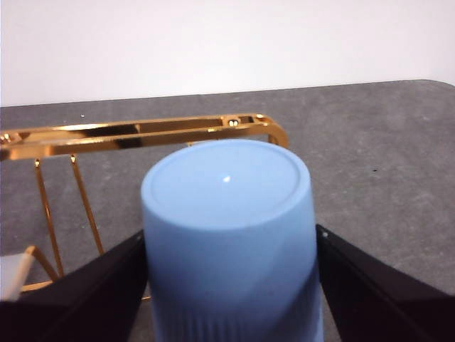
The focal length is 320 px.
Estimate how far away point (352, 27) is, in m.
0.596
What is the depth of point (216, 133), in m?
0.147
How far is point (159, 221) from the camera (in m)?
0.092
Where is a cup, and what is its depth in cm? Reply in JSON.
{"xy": [228, 210], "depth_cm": 9.2}
